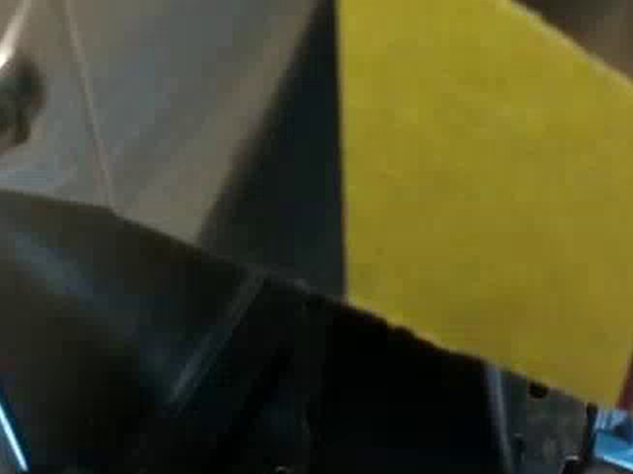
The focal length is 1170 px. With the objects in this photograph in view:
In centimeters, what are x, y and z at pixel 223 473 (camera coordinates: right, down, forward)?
(-2.2, 5.6, 27.6)

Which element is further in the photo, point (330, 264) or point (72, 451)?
point (72, 451)

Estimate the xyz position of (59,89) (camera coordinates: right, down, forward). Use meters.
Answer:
(-0.021, -0.012, 0.101)

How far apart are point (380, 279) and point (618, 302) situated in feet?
0.066

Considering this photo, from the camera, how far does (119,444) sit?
0.274m

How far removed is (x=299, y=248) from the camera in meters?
0.100

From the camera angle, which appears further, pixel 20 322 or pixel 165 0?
pixel 20 322

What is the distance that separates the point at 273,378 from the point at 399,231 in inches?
8.06

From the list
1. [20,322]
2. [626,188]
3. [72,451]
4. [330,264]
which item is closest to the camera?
[626,188]

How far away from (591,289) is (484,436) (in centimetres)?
4.1

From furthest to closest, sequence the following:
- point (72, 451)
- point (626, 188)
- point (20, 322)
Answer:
point (72, 451), point (20, 322), point (626, 188)

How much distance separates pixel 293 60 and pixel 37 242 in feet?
0.453

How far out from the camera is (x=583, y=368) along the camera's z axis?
0.092m

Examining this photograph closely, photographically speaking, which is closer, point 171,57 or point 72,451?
point 171,57

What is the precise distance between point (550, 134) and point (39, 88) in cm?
4.5

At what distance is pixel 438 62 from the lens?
7.9 cm

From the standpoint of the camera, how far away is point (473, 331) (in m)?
0.095

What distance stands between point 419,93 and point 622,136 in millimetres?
14

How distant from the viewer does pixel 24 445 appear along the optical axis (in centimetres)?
22.1

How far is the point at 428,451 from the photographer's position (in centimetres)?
12.2

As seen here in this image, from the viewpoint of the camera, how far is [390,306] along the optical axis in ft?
0.320

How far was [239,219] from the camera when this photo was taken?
0.335 ft

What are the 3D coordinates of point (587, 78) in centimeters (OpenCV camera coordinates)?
(1.7, -1.0, 7.4)
